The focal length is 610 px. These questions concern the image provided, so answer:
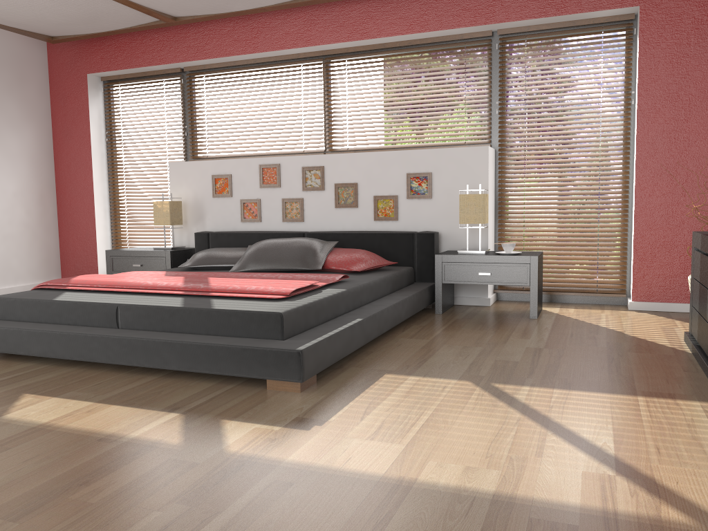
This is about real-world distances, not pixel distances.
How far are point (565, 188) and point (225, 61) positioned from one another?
3.17m

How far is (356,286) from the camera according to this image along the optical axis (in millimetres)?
3560

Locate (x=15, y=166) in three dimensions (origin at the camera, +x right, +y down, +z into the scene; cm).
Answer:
(-322, -94, 584)

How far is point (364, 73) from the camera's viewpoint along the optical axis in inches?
205

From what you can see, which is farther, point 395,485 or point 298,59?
point 298,59

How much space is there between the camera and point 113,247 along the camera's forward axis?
6.31 metres

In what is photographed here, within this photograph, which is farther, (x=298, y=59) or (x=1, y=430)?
(x=298, y=59)

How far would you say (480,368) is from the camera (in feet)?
9.50

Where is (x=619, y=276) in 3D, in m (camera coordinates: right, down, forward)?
(1.98, 0.08, 4.57)

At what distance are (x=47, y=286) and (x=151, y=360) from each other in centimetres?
125

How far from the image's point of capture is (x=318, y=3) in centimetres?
482

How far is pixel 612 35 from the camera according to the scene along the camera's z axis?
14.5ft

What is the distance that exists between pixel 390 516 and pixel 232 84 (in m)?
4.84

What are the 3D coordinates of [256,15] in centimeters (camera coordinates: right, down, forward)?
(-84, -214, 526)

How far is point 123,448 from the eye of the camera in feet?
6.55

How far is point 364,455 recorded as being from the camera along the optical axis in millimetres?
1901

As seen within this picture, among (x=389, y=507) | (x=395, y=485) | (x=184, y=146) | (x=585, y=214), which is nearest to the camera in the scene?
(x=389, y=507)

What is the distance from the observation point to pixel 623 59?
4416mm

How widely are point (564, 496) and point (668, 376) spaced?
54.1 inches

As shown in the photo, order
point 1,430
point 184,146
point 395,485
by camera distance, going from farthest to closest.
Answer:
point 184,146
point 1,430
point 395,485

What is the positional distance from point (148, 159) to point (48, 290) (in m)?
2.70

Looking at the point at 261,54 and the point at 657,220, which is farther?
the point at 261,54

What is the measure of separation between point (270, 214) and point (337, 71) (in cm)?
134
